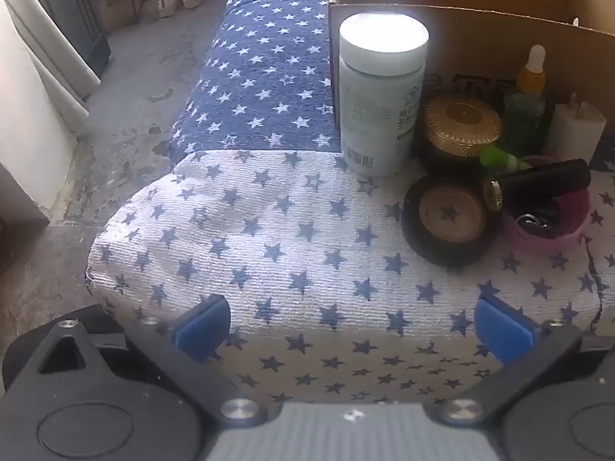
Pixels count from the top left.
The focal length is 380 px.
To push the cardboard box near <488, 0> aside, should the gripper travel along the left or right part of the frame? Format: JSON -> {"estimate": "right"}
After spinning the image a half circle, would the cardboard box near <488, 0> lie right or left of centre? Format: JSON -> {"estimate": "left"}
